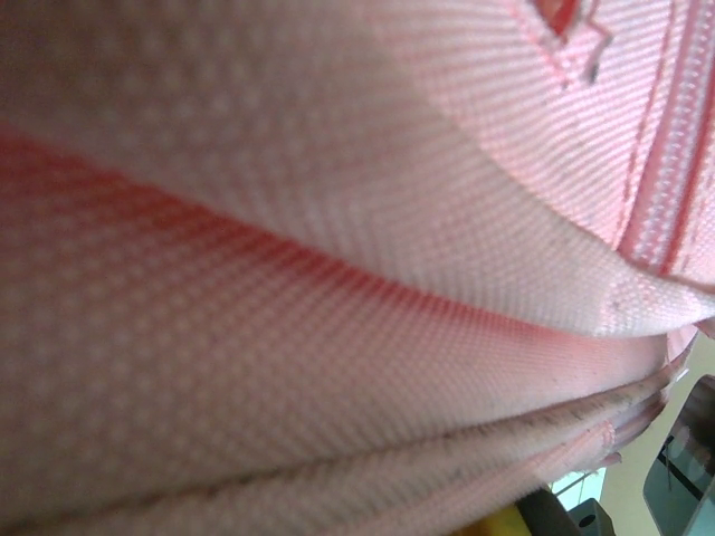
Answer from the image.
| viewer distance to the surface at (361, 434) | 7 cm. |
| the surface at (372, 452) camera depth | 7 cm. |
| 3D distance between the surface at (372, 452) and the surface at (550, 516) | 3 cm. |
